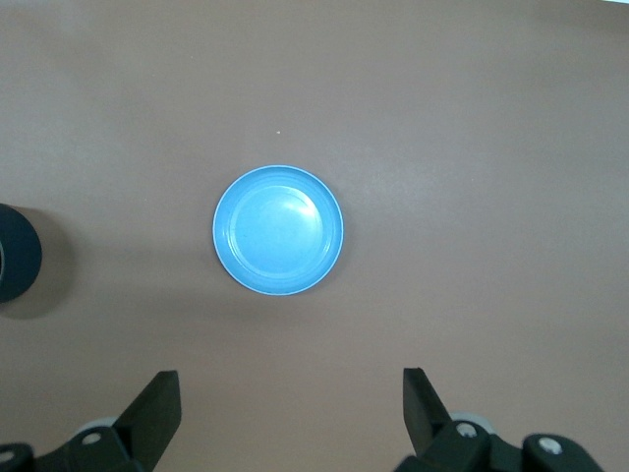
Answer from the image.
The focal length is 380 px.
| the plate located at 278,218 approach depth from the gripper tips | 17.2 in. |
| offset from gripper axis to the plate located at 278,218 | Left 1.8 in, up 1.5 in. |
